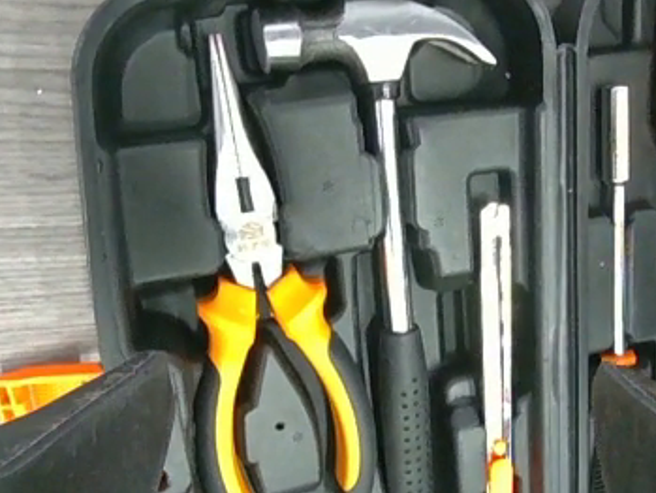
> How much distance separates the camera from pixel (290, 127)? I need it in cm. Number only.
21.7
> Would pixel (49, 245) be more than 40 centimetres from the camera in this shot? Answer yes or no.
no
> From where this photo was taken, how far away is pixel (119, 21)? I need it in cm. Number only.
19.6
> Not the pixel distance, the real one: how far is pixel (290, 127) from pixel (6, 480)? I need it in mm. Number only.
147
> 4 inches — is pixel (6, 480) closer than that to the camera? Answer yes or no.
yes
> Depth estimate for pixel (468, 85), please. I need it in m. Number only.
0.236
